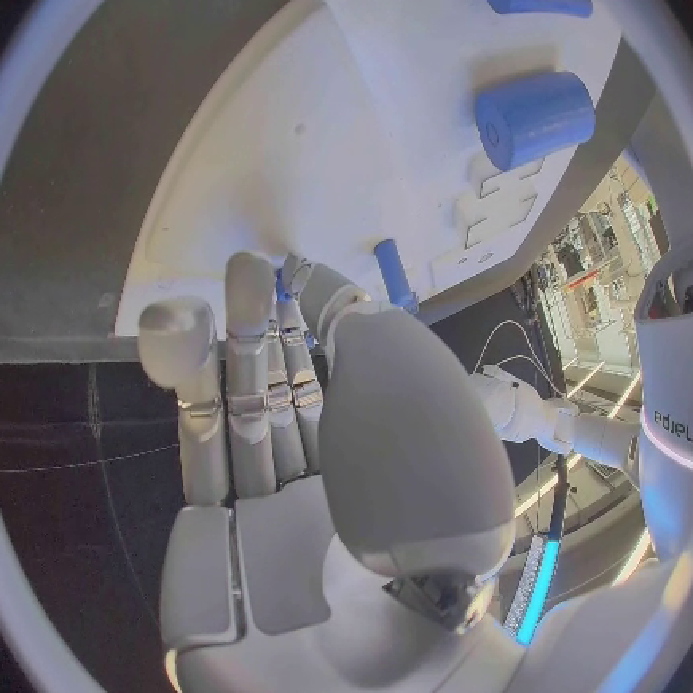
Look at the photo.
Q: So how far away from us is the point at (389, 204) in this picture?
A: Seen from the camera, the point at (389, 204) lies at a depth of 12.6cm.
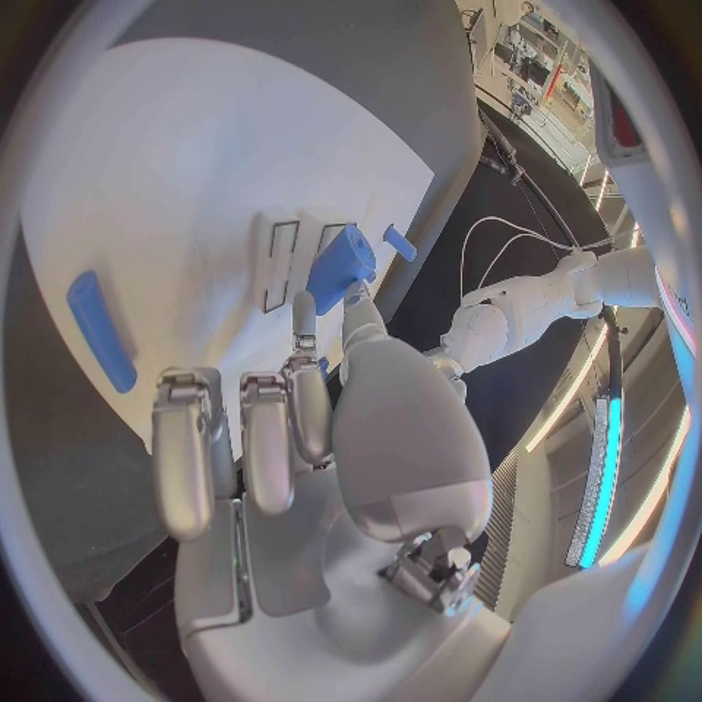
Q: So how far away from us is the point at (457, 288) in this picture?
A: Seen from the camera, the point at (457, 288) lies at a depth of 64.5cm.
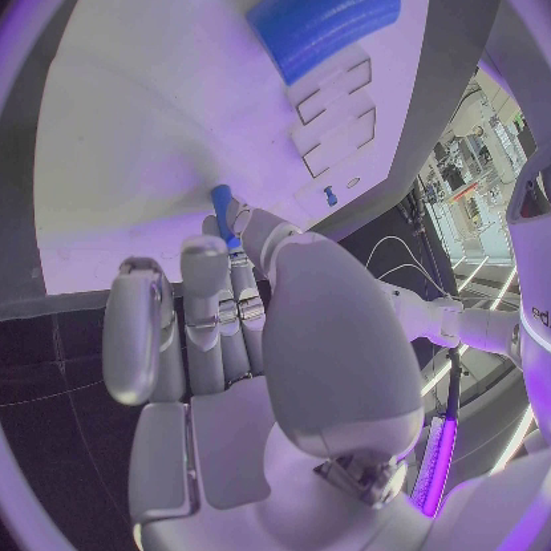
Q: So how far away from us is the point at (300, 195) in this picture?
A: Seen from the camera, the point at (300, 195) lies at a depth of 21.8cm.
